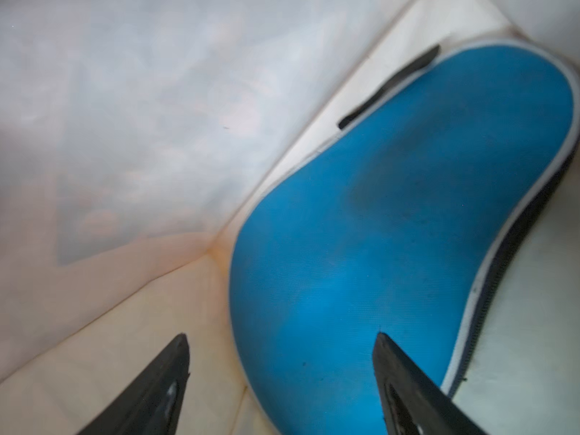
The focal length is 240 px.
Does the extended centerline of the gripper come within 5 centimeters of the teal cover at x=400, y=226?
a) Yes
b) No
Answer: b
